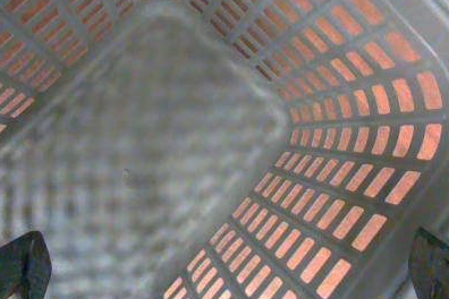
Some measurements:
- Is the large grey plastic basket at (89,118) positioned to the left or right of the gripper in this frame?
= left
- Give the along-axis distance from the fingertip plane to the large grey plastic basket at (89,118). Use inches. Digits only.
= 11.0
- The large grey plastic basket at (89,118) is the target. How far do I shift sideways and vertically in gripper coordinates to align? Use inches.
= left by 6.0, down by 3.9
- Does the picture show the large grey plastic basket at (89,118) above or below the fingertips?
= above
